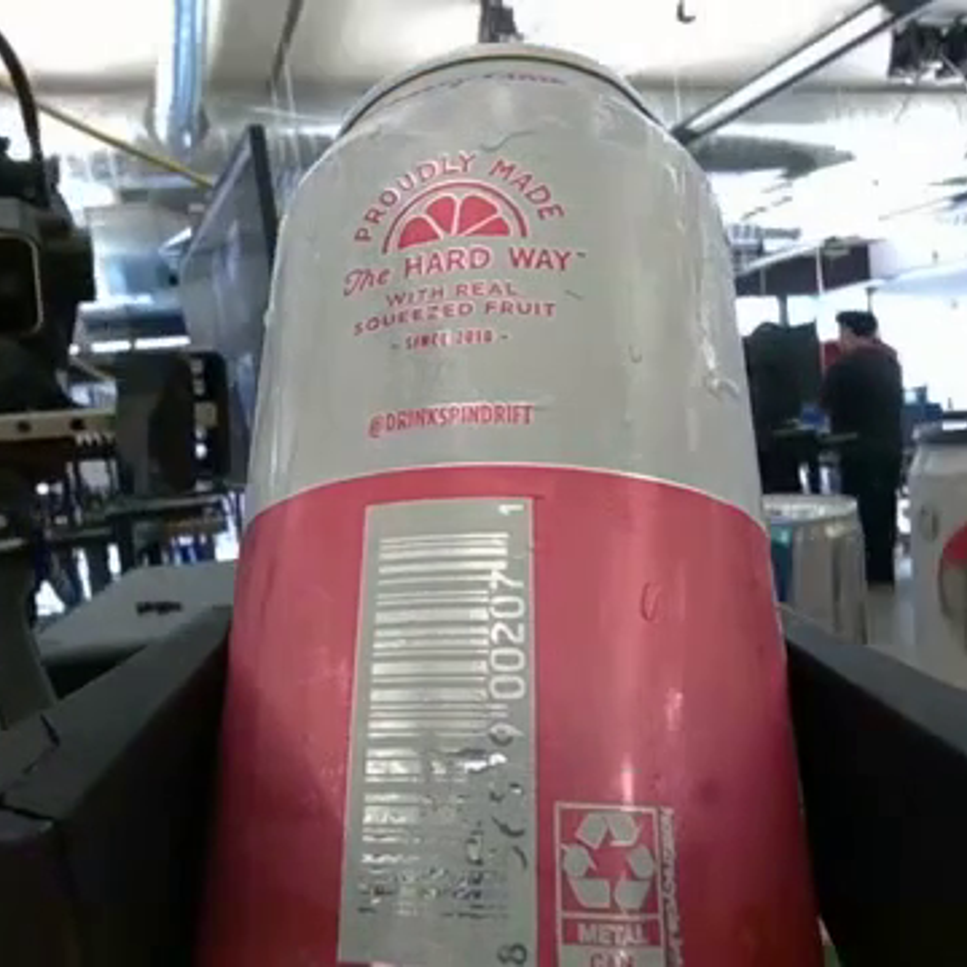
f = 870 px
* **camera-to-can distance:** 8 centimetres
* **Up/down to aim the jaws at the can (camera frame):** Up
